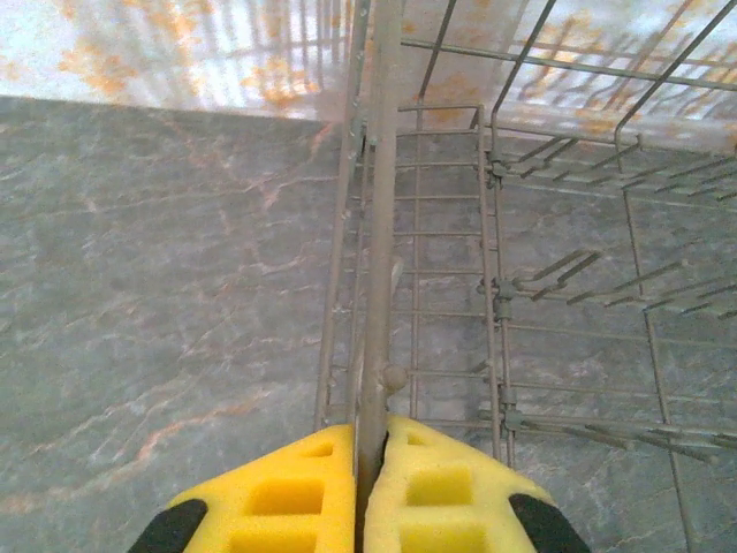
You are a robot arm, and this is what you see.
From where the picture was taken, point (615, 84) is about 37 cm away.
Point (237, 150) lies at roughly 38 cm from the camera.
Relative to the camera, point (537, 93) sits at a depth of 38 cm.
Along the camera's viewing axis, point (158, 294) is 33 cm out.
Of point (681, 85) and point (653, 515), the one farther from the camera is point (681, 85).
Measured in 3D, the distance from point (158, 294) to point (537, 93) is 34 cm.
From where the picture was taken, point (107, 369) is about 30 cm away.
